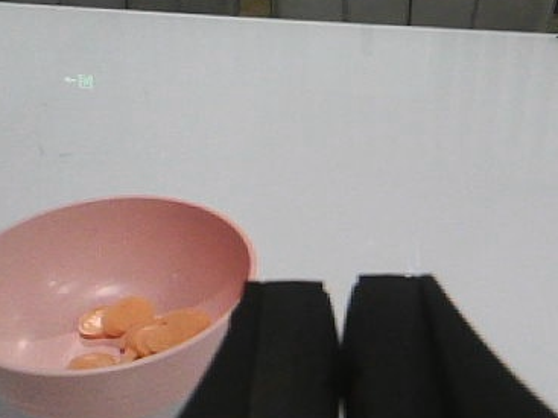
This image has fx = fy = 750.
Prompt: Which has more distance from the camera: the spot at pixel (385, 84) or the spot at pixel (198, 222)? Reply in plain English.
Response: Comparing the spot at pixel (198, 222) with the spot at pixel (385, 84), the object at greater depth is the spot at pixel (385, 84).

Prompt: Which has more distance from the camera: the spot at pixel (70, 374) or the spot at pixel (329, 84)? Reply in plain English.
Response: Comparing the spot at pixel (329, 84) with the spot at pixel (70, 374), the object at greater depth is the spot at pixel (329, 84).

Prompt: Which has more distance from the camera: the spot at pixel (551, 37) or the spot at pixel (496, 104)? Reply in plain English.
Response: Comparing the spot at pixel (496, 104) with the spot at pixel (551, 37), the object at greater depth is the spot at pixel (551, 37).

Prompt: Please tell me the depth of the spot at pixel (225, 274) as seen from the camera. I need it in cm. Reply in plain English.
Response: The distance from the camera to the spot at pixel (225, 274) comes out to 38.8 cm.

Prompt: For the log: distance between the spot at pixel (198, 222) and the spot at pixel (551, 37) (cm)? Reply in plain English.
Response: The distance separating the spot at pixel (198, 222) and the spot at pixel (551, 37) is roughly 60.1 cm.

